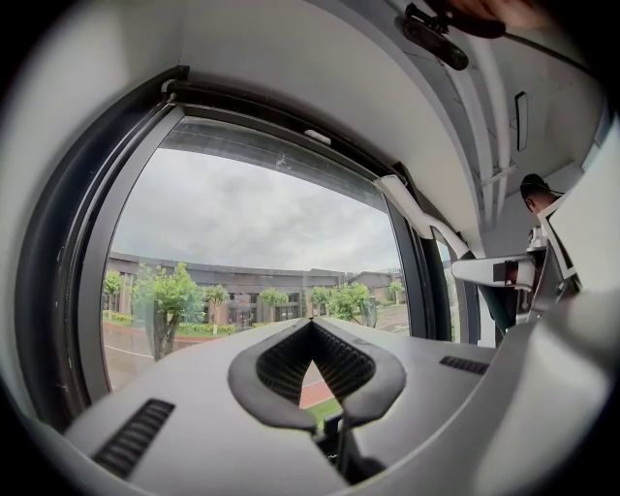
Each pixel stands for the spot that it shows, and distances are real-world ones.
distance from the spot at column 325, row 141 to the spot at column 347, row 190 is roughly 185 mm
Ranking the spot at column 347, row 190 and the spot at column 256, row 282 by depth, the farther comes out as the spot at column 347, row 190.
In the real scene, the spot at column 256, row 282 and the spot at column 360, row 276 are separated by 299 mm, point to point.
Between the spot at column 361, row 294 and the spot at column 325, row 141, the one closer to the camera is the spot at column 325, row 141.
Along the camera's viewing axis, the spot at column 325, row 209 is 420 mm out.
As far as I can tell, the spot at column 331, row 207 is 433 mm from the camera.
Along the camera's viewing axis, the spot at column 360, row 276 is 427 mm out.
